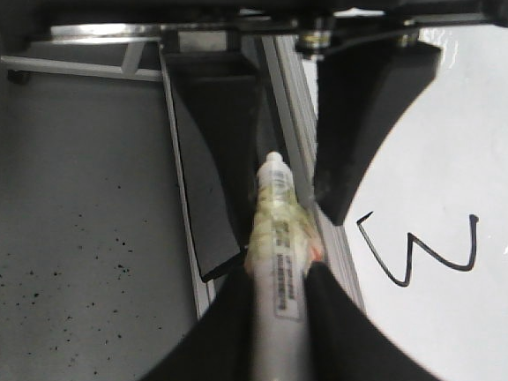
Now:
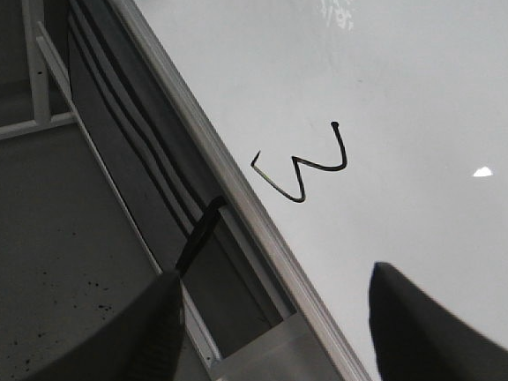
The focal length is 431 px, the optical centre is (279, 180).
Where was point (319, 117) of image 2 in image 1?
[458, 206]
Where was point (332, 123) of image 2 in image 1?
[471, 216]
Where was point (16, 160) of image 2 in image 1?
[90, 98]
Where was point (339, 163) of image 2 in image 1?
[464, 263]
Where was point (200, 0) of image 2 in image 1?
hidden
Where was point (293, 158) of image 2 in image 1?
[409, 235]
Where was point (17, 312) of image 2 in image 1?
[42, 244]
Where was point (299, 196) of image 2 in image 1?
[402, 279]
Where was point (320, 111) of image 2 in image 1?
[461, 197]
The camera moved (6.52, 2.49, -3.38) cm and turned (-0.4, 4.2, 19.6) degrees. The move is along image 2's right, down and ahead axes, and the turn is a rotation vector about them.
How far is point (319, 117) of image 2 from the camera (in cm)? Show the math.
Match in image 1: (458, 206)
Lens distortion: small
Without the rotation = (458, 206) rotated by (0.4, -4.2, -19.6) degrees = (420, 148)
Disparity in x = 420 - 319 = 101 px
Pixels from centre = 420 - 279 = 141 px
Depth = (focal length * move right - pixels from centre * move ahead) / disparity = (431 * 6.52 - 141 * (-3.38)) / 101 = (2810.12 - (-476.58)) / 101 = 3286.7 / 101 = 32.5 cm
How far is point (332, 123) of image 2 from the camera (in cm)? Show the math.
Match in image 1: (471, 216)
Lens distortion: small
Without the rotation = (471, 216) rotated by (0.4, -4.2, -19.6) degrees = (435, 153)
Disparity in x = 435 - 332 = 103 px
Pixels from centre = 435 - 279 = 156 px
Depth = (focal length * move right - pixels from centre * move ahead) / disparity = (431 * 6.52 - 156 * (-3.38)) / 103 = (2810.12 - (-527.28)) / 103 = 3337.4 / 103 = 32.4 cm
